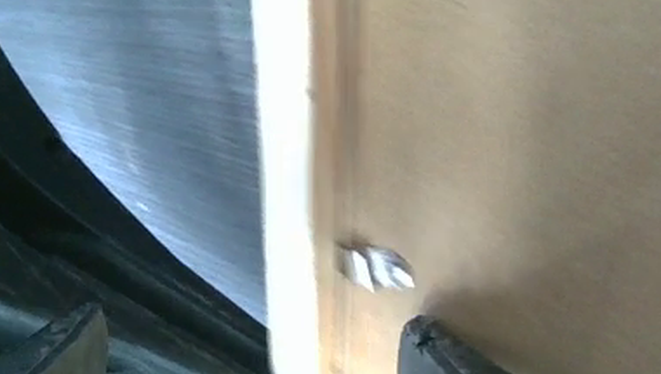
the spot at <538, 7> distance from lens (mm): 106
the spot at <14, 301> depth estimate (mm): 145
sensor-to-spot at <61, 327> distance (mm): 128
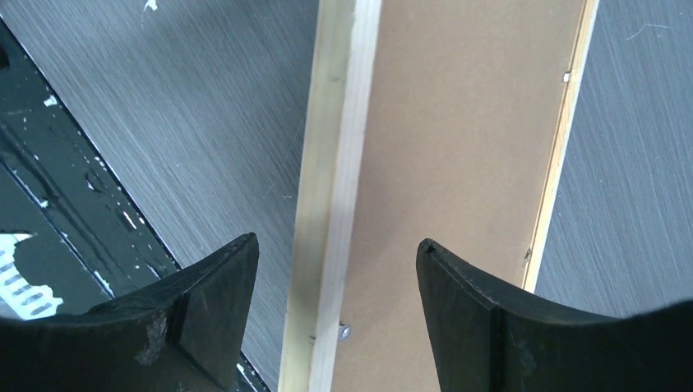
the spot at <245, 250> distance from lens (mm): 129
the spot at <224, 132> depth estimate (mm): 309
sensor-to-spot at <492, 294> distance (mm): 84
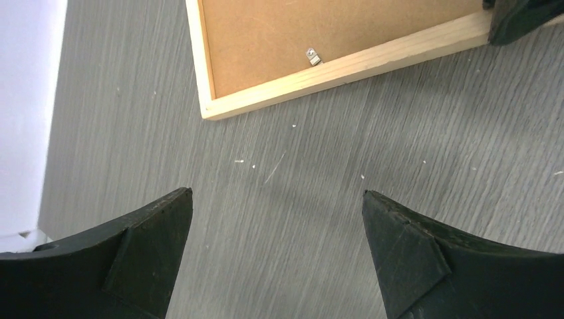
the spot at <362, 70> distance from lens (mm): 206
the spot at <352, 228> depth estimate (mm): 230
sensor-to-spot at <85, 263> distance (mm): 68
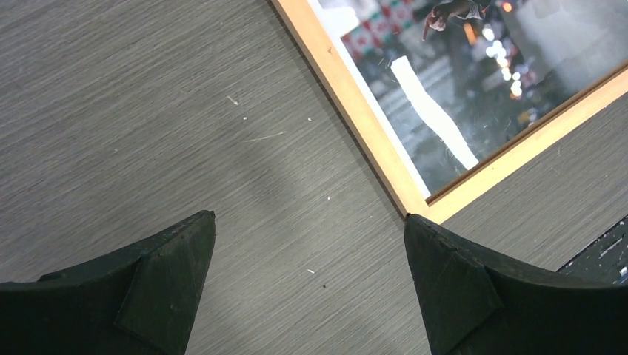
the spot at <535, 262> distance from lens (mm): 348
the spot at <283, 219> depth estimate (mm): 286
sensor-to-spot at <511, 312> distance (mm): 69
